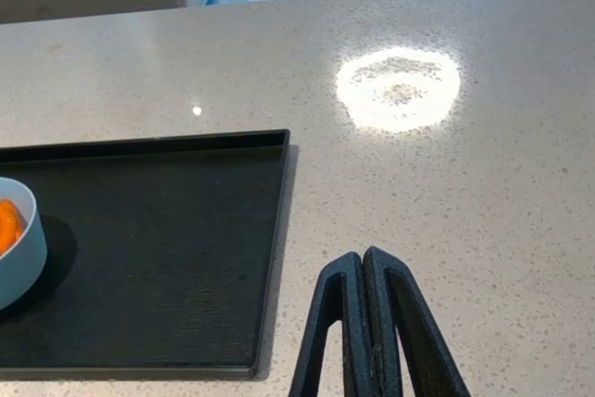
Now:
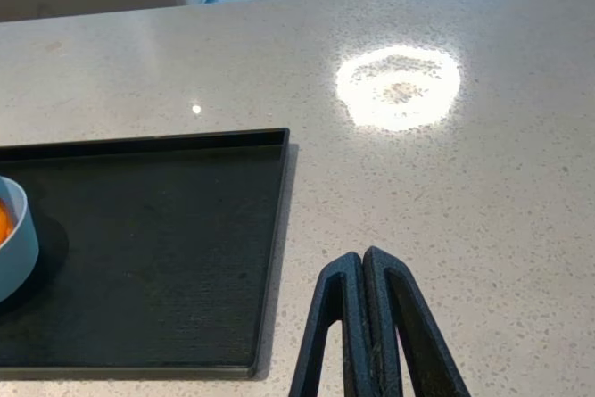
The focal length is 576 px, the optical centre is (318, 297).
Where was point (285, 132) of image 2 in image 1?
[285, 133]
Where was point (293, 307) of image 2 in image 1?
[293, 307]
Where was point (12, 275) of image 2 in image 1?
[14, 275]
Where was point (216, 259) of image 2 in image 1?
[216, 260]
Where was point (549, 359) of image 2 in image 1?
[548, 359]
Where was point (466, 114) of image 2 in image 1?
[466, 116]
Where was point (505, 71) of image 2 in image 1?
[505, 73]
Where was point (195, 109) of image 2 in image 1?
[196, 110]
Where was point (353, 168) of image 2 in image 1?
[353, 169]
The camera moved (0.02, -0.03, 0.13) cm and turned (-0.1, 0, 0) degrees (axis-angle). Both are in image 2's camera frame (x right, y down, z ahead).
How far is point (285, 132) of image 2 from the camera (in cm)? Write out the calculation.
Same point in image 1: (285, 133)
Lens distortion: small
Without the rotation = (285, 133) rotated by (0.1, 0, 0) degrees = (285, 132)
Parallax in x = 285 − 285 = 0 px, too small to triangulate
Estimated depth ≈ 49.6 cm
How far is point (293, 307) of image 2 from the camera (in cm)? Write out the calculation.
Same point in image 1: (293, 307)
Lens distortion: small
Without the rotation = (293, 307) rotated by (0.1, 0, 0) degrees = (293, 306)
Parallax in y = 306 − 307 = -1 px, too small to triangulate
Estimated depth ≈ 38.9 cm
